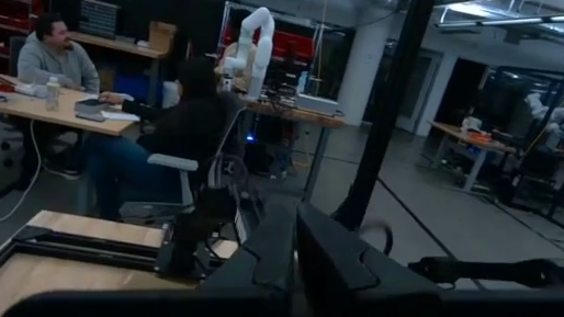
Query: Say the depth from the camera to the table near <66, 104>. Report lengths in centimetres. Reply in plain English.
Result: The table near <66, 104> appears at a camera distance of 211.0 cm.
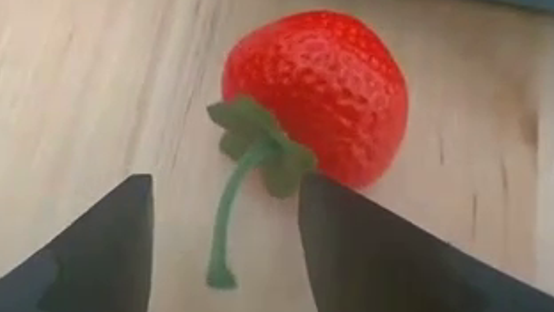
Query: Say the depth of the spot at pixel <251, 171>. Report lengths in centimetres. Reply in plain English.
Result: The spot at pixel <251, 171> appears at a camera distance of 13.8 cm.
